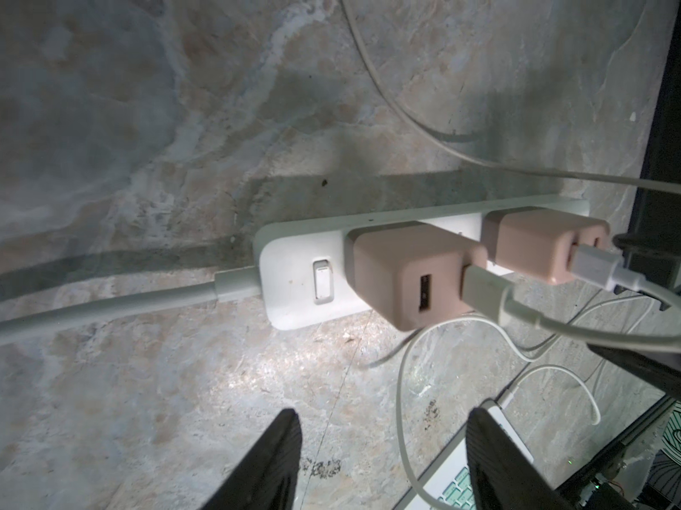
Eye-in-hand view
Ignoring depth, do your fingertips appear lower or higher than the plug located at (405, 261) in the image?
lower
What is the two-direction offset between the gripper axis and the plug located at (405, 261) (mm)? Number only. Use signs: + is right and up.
(8, 46)
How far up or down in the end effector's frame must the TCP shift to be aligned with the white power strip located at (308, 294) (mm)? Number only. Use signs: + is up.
22
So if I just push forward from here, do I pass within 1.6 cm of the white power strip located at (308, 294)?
no
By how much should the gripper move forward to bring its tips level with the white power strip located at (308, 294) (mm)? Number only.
37
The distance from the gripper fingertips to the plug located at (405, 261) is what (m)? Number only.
0.051
